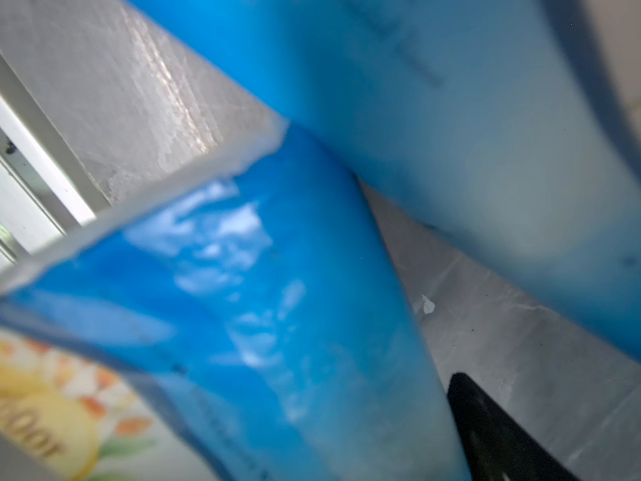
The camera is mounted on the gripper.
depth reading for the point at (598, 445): 0.218 metres
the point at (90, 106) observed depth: 0.110 metres
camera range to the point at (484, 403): 0.076 metres
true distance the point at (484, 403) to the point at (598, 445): 0.264 metres
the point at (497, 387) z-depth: 0.184 metres
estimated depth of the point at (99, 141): 0.115 metres
